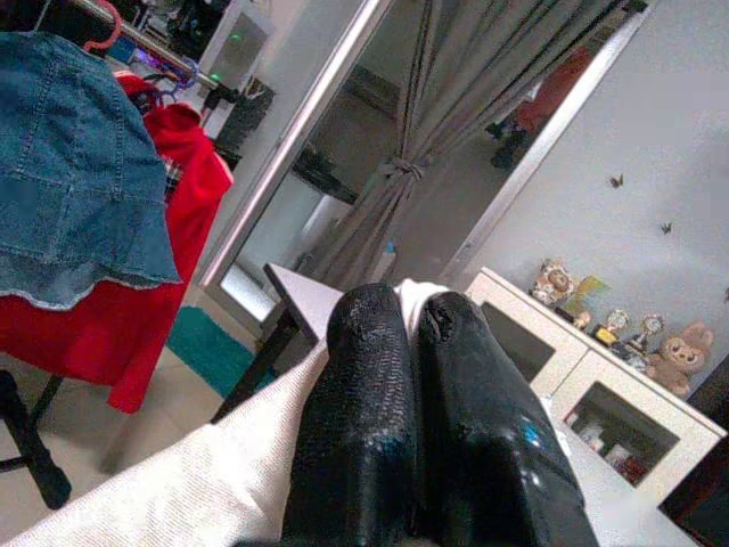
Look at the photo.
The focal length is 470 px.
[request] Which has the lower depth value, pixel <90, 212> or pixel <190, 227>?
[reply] I'd say pixel <90, 212>.
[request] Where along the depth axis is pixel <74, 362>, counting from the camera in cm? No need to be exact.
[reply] The camera is 83 centimeters from pixel <74, 362>.
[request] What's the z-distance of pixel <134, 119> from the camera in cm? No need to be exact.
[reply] 69 centimeters.
